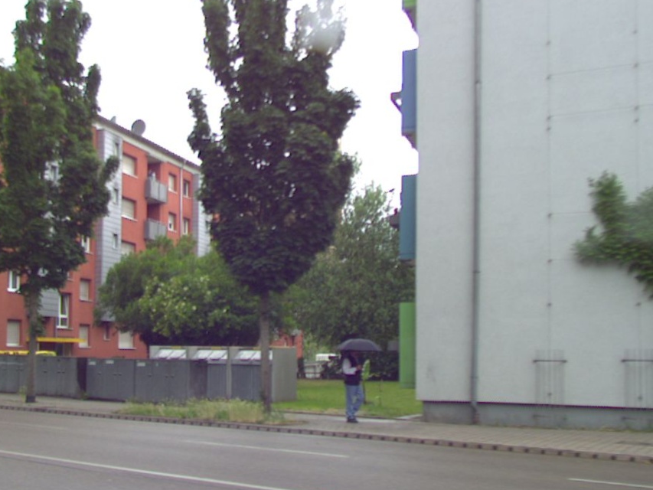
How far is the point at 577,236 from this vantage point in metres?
16.0

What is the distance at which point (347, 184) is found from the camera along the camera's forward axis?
680 inches

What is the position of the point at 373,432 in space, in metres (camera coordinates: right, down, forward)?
(0.89, 3.55, 14.88)

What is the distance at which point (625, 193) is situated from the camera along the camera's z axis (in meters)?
15.9

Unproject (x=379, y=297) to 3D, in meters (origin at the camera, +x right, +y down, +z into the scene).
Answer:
(2.68, 2.72, 41.19)

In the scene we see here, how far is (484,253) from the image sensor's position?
1651cm

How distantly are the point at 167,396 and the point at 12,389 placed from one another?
20.8 ft

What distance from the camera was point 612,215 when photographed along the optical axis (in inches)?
623

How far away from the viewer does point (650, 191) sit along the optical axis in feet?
51.7

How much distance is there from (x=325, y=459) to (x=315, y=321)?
34.7 meters

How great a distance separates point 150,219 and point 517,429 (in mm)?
40337

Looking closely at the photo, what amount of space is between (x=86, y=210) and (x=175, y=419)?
766 centimetres

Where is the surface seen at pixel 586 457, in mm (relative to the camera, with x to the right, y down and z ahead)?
(3883, 3149, 12039)

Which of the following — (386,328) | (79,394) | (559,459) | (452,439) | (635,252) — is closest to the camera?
(559,459)

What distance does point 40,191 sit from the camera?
19561 millimetres

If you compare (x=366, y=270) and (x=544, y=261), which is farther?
(x=366, y=270)

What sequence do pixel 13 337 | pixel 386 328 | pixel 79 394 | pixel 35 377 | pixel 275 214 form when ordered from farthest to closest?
pixel 386 328, pixel 13 337, pixel 79 394, pixel 35 377, pixel 275 214

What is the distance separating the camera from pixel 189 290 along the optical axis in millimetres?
30718

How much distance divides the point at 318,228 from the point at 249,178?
1.73 m

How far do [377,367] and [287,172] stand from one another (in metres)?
29.8

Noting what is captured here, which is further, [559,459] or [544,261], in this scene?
[544,261]

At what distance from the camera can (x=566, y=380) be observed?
51.5 feet

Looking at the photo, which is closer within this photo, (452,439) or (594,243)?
(452,439)
